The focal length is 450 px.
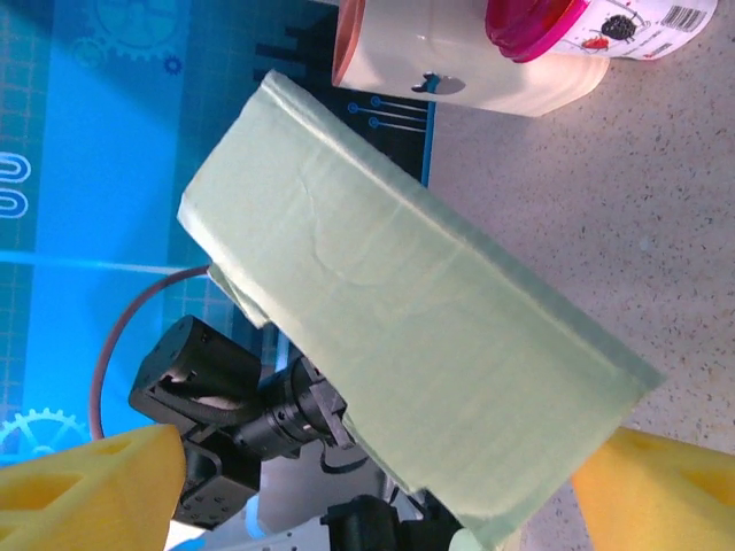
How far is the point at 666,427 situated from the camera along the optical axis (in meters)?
0.27

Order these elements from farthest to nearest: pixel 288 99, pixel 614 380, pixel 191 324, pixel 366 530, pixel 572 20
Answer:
pixel 366 530 > pixel 191 324 > pixel 572 20 > pixel 288 99 > pixel 614 380

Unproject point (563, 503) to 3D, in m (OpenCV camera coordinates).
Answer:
(0.153, 0.176, 0.351)

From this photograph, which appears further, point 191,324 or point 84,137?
point 84,137

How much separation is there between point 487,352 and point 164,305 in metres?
0.74

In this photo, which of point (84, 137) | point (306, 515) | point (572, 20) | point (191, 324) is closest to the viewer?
point (572, 20)

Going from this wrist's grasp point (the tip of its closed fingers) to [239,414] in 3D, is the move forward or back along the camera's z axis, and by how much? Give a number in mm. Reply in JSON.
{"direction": "forward", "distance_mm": 200}

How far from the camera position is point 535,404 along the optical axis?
72 mm

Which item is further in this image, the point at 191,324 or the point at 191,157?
the point at 191,157

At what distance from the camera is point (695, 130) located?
270 mm

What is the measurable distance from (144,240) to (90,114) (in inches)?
8.19

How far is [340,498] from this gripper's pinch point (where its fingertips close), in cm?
78.1

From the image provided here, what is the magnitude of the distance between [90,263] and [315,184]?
737 mm

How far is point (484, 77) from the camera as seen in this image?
356 mm

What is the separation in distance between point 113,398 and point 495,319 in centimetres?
78.5

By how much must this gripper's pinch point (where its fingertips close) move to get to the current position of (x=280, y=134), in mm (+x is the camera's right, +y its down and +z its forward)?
(-20, -65, 1)

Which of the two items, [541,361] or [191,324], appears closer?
[541,361]

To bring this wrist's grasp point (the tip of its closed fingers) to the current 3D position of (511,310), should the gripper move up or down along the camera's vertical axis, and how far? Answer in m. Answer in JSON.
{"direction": "up", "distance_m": 0.030}

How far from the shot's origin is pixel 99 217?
694 mm

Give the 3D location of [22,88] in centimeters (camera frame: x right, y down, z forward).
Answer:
(-51.7, -28.5, 66.3)

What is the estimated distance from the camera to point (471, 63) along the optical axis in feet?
1.11

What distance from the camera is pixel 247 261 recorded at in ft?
0.31

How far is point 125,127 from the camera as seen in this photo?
2.294ft

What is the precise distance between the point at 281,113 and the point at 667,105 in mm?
302

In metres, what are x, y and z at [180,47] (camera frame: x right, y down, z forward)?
(-0.301, -0.372, 0.713)

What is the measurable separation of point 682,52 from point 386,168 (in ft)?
1.00

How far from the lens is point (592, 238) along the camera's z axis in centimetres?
34.9
